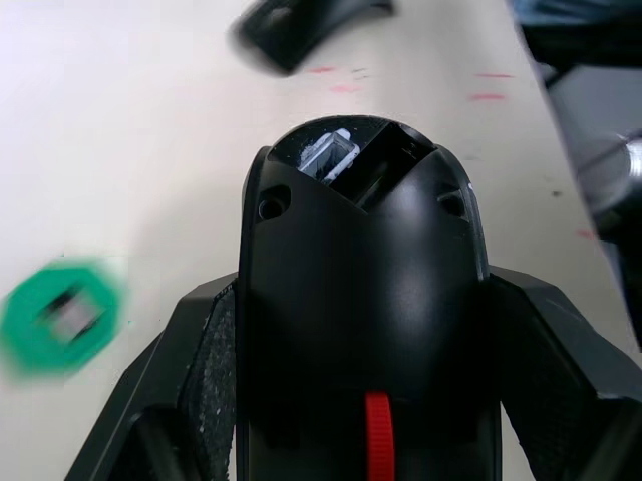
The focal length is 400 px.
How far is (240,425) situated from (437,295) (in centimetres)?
4.8

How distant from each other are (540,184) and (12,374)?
0.250 m

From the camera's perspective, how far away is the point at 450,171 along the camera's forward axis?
9.7cm

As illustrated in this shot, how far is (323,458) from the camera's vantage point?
0.239 ft

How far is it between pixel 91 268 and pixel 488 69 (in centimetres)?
24.5

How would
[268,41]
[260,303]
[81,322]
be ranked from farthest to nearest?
[268,41]
[81,322]
[260,303]

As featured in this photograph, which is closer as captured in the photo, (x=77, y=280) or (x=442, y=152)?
(x=442, y=152)

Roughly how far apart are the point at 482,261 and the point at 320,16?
0.651 ft

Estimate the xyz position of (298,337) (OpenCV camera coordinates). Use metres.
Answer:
(-0.005, 0.020, 0.079)

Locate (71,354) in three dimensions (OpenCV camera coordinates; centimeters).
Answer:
(-9.7, 4.5, 15.0)

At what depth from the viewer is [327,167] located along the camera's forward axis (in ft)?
0.321

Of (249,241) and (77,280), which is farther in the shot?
(77,280)

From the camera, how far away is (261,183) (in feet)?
0.301

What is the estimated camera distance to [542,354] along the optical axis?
0.210 ft

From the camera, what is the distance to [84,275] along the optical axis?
16.6 cm

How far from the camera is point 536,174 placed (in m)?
0.207

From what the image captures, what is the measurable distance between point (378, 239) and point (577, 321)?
38 millimetres

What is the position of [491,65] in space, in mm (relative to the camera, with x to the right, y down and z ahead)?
(104, -107, 245)

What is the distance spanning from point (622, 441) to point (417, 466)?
34 mm

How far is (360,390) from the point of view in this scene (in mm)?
75

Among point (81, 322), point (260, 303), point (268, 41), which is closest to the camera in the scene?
point (260, 303)

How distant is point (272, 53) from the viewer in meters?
0.229

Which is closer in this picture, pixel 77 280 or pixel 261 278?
pixel 261 278
